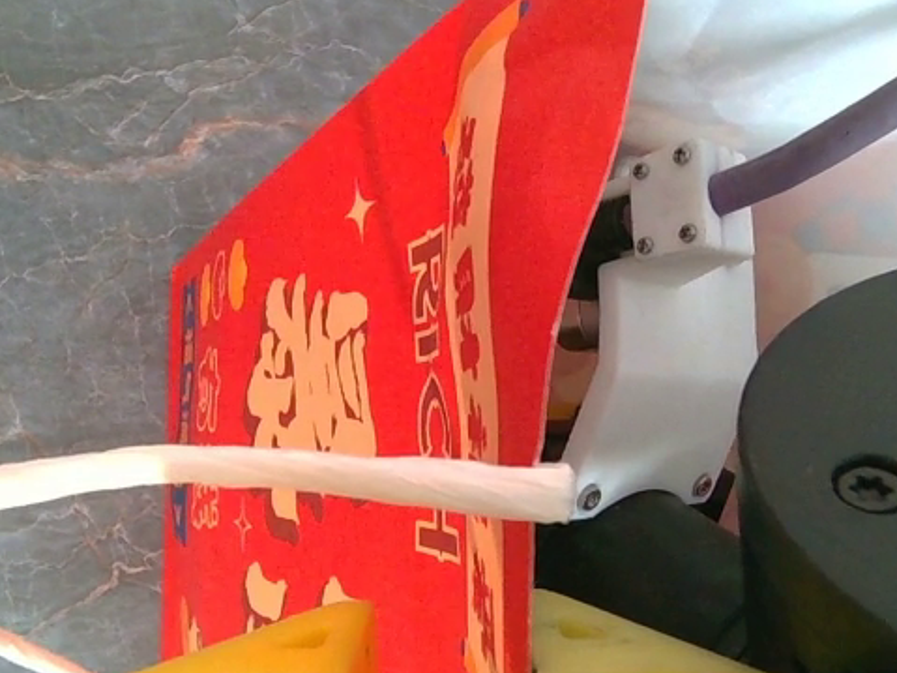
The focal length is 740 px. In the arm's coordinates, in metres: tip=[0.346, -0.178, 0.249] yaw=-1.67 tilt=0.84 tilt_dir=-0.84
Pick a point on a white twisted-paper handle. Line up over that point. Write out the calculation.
White twisted-paper handle: at (476, 488)
Spot straight below the gripper: (85, 518)
Error right in the picture ≈ -0.008 m (as if seen from straight overhead; perspective puts the point's pixel right of the landing spot)
Error up in the picture ≈ 0.018 m
Picture right, in the arm's axes = (cos(yaw), sin(yaw)) = (cos(-1.67), sin(-1.67)) = (-0.099, -0.995)
Picture up, in the arm's axes = (-sin(yaw), cos(yaw)) = (0.995, -0.099)
Move = error right × picture right + error up × picture up = -0.008 × (-0.099, -0.995) + 0.018 × (0.995, -0.099) = (0.019, 0.006) m
Target = tip + move = (0.346, -0.178) + (0.019, 0.006) = (0.365, -0.172) m
Distance to move = √(0.019² + 0.006²) = 0.01992 m
Lined up to begin with (within 0.02 m)? 0.01992 < 0.02, so yes
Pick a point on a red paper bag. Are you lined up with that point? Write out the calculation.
Red paper bag: at (369, 308)
Spot straight below the gripper: (85, 518)
Error right in the picture ≈ 0.012 m
Error up in the picture ≈ 0.049 m
Picture right, in the arm's axes = (cos(yaw), sin(yaw)) = (cos(-1.67), sin(-1.67)) = (-0.099, -0.995)
Picture up, in the arm's axes = (-sin(yaw), cos(yaw)) = (0.995, -0.099)
Move = error right × picture right + error up × picture up = 0.012 × (-0.099, -0.995) + 0.049 × (0.995, -0.099) = (0.048, -0.017) m
Target = tip + move = (0.346, -0.178) + (0.048, -0.017) = (0.394, -0.195) m
Distance to move = √(0.048² + (-0.017)²) = 0.051 m
Lined up (within 0.02 m)? 0.051 ≥ 0.02, so no
